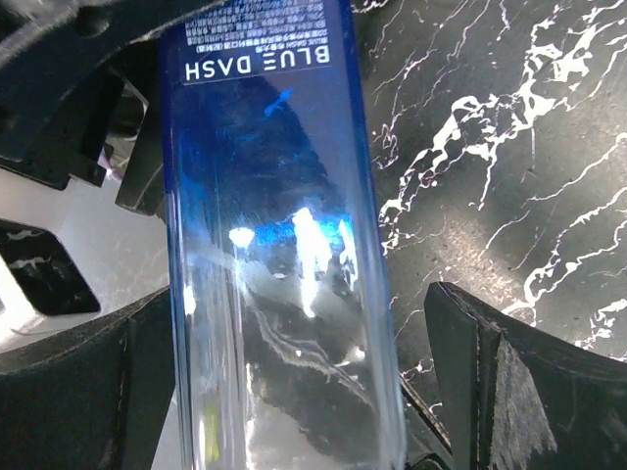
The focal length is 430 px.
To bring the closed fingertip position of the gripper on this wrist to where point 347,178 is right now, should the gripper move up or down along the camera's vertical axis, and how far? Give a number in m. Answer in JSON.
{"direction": "up", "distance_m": 0.035}

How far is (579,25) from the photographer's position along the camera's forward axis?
0.952 ft

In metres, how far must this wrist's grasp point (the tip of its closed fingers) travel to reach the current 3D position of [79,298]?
0.091

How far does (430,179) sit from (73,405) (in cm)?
32.4

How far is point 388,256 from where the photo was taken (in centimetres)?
38.8

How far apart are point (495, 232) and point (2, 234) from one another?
1.031 feet

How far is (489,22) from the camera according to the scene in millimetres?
321

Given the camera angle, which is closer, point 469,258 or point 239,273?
point 239,273

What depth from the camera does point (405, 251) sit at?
0.378 m

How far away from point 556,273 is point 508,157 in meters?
0.097

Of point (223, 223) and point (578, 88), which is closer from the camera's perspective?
point (223, 223)

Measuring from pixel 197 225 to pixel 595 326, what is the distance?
1.021 ft

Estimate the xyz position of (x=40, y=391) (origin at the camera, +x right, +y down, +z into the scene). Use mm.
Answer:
(-45, 26, 72)

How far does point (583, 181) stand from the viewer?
0.299 m

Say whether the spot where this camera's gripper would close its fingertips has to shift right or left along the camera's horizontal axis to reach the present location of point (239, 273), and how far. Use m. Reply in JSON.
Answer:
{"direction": "left", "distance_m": 0.020}

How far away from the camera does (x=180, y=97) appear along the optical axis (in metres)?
0.126

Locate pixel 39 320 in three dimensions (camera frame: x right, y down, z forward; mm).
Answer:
(-88, 28, 140)

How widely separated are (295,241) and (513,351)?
62 millimetres

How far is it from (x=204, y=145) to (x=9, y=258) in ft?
0.256

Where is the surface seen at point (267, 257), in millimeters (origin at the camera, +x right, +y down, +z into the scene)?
(-13, 6, 120)

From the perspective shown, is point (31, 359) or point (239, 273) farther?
point (239, 273)

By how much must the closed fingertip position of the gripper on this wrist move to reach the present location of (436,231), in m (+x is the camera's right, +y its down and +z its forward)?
(0.107, -0.022, 0.213)

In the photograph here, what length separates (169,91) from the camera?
0.415ft

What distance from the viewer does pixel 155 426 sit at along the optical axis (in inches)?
4.59

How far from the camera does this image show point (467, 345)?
4.00 inches

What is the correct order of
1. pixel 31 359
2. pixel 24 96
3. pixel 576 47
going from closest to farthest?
pixel 31 359, pixel 24 96, pixel 576 47

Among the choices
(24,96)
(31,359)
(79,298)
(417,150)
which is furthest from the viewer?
(417,150)
